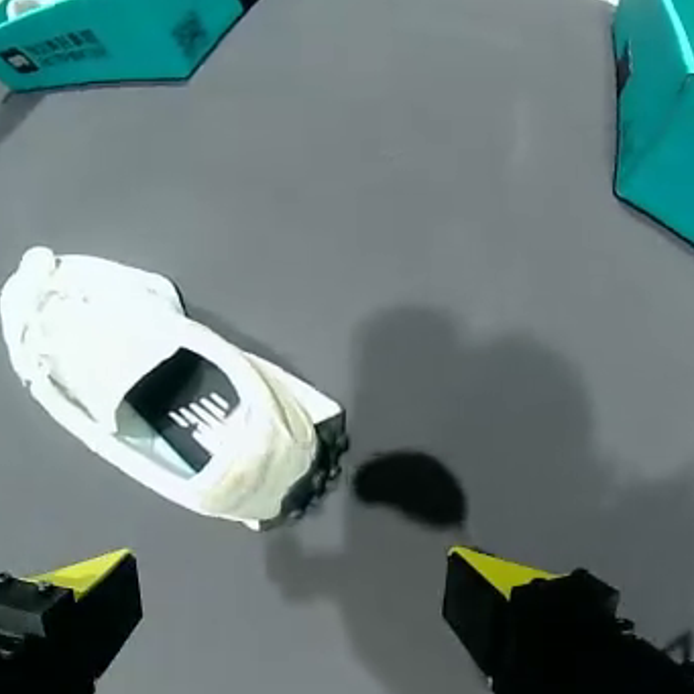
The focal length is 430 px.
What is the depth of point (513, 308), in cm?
24.5
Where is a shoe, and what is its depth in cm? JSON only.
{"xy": [204, 422], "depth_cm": 25.1}
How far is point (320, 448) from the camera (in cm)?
23.1
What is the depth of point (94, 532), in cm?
30.5
